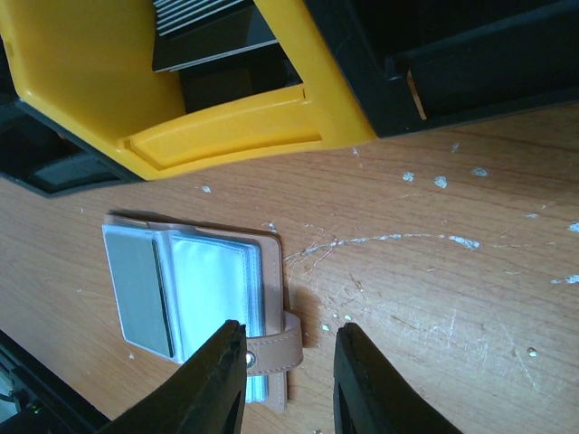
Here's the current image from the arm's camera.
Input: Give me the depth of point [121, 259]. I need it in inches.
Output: 9.7 in
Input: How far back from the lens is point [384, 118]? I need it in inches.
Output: 3.7 in
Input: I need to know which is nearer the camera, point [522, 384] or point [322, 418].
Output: point [522, 384]
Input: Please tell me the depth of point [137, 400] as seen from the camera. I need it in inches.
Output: 12.1 in
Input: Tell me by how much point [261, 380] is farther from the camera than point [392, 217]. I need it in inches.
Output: 2.1 in
